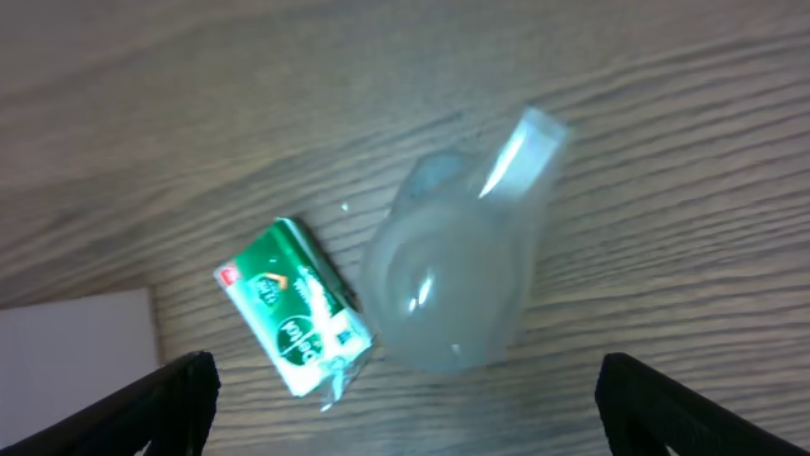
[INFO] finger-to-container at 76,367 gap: 11.2in
